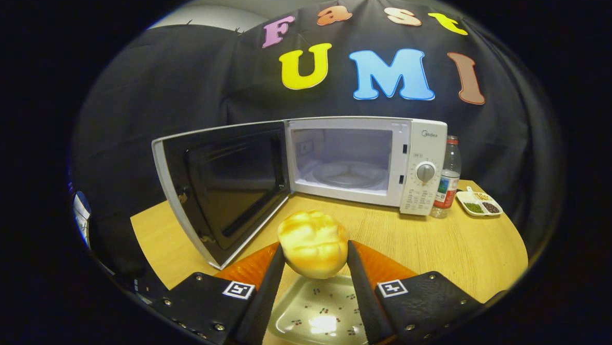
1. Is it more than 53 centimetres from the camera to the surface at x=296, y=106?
yep
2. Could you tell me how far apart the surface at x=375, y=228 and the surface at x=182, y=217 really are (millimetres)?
357 millimetres
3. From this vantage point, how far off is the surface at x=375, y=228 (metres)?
0.322 metres
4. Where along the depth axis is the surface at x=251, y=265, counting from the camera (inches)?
3.8 inches
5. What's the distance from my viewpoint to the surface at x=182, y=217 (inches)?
7.1 inches
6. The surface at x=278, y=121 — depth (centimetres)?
38.1 centimetres
